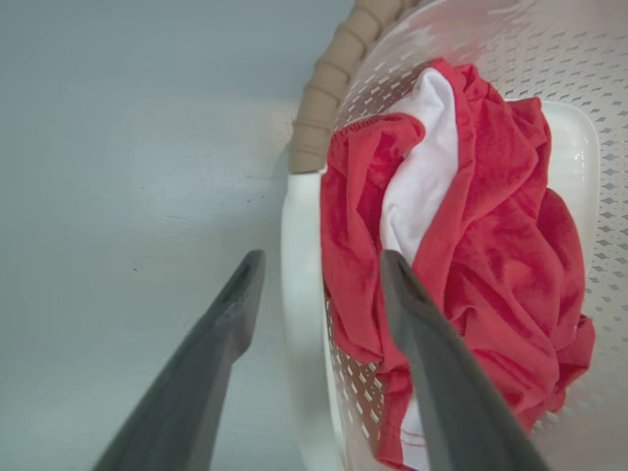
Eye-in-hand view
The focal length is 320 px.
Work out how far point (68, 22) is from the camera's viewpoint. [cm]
I'd say 18.8 centimetres.
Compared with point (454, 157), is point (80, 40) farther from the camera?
Yes.
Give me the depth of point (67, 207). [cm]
19.4 centimetres.
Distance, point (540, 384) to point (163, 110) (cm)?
Straight line: 24.8 centimetres.
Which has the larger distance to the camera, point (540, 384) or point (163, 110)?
Point (163, 110) sits farther back.
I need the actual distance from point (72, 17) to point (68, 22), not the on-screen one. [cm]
Roughly 0.4 centimetres in a straight line.
